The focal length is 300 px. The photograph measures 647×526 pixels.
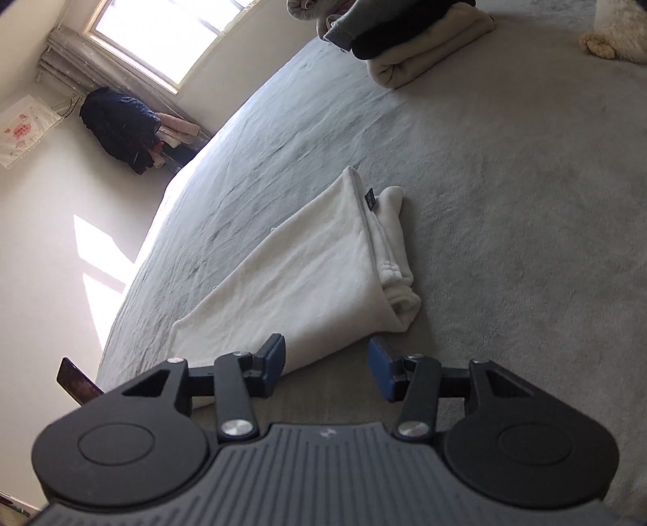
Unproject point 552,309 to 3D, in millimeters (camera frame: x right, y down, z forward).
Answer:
(111, 20, 116)

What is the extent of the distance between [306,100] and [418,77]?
33.2cm

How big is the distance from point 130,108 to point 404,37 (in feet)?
8.59

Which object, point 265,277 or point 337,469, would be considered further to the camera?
point 265,277

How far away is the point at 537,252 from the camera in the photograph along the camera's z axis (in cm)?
13.4

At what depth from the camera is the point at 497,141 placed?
0.612ft

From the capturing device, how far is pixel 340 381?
0.606ft

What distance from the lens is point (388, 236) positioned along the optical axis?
7.69 inches

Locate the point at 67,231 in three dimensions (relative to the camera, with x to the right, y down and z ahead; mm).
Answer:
(-1901, -273, 1596)

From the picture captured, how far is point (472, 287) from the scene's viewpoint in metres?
0.16

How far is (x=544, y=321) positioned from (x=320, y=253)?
0.14m

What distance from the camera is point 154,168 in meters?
2.51

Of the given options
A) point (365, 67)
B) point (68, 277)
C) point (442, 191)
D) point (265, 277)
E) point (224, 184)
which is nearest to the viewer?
point (442, 191)

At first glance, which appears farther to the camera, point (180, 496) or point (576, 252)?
point (576, 252)

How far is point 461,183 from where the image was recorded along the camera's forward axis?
19.6 cm

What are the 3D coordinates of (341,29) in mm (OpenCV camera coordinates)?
(19, -284, 275)

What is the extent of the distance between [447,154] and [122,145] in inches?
109.76

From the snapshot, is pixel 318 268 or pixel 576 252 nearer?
pixel 576 252

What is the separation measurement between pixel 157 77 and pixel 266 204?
278.0 cm

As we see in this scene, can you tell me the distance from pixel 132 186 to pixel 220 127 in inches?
39.06

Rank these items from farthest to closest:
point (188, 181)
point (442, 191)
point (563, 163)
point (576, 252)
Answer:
point (188, 181) > point (442, 191) > point (563, 163) > point (576, 252)

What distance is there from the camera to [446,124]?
23.8 centimetres

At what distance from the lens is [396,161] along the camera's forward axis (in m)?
0.26
